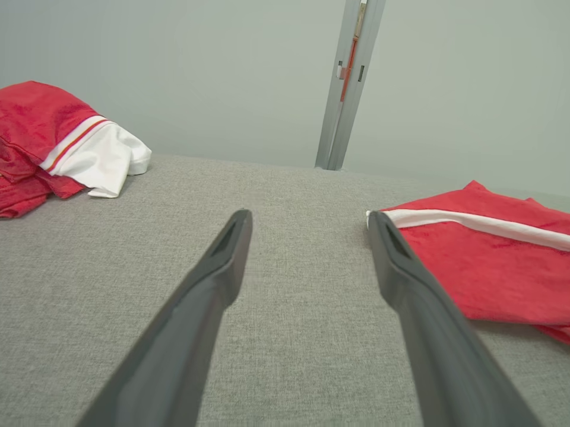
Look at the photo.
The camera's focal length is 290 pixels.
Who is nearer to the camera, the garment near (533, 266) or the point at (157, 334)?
point at (157, 334)
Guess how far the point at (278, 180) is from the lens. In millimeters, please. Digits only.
400
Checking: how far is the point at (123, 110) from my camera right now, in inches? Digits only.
25.4
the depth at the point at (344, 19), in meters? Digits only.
0.579
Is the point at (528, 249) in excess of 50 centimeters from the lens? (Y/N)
N
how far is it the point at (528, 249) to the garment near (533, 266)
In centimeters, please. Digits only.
1.6
